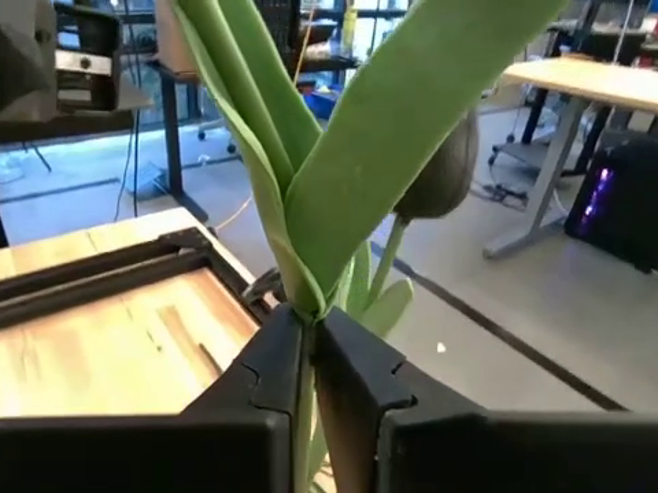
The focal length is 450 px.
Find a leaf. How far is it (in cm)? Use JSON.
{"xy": [451, 47], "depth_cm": 8.7}
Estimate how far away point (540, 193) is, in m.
2.269
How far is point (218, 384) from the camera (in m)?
0.067
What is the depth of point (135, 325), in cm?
51.9
